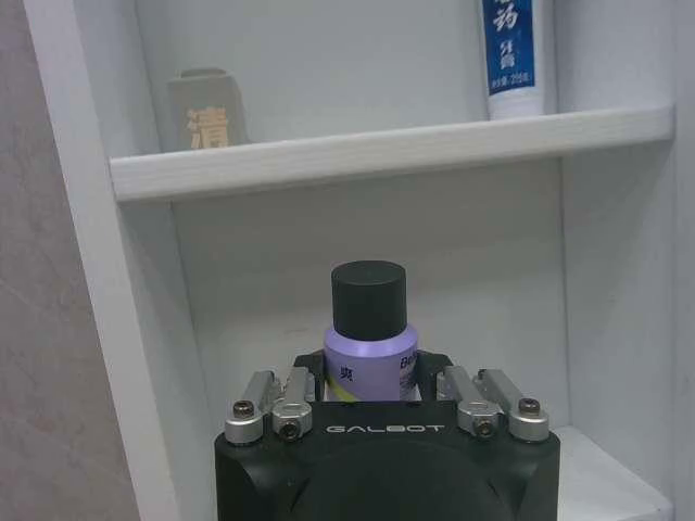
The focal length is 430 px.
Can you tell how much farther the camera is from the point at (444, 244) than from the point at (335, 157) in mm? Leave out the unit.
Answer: 99
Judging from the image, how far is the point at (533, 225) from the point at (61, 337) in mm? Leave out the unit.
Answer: 326
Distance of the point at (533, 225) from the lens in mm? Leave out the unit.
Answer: 294
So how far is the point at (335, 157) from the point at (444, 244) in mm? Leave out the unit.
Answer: 126
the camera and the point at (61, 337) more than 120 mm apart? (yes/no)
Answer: yes
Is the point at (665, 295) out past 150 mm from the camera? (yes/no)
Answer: yes
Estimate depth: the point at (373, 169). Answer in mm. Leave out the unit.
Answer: 190
